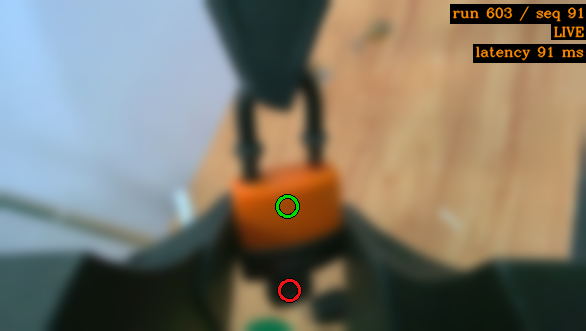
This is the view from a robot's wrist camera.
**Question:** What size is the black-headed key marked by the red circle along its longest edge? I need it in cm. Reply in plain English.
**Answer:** The overall length of the black-headed key marked by the red circle works out to 1.9 centimetres.

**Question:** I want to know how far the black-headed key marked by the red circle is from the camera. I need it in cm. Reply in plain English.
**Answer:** The black-headed key marked by the red circle lies at roughly 12.1 centimetres from the camera.

